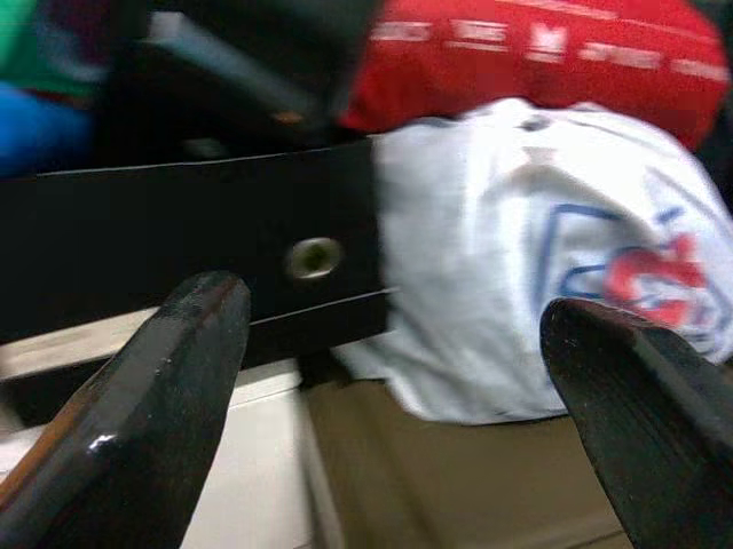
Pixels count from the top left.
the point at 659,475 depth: 0.065 m.
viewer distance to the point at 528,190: 0.304 m.
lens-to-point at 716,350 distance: 0.352 m.
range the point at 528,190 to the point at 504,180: 0.017 m.
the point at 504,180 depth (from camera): 0.308 m.
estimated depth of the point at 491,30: 0.336 m.
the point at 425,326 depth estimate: 0.312 m.
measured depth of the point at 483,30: 0.335 m.
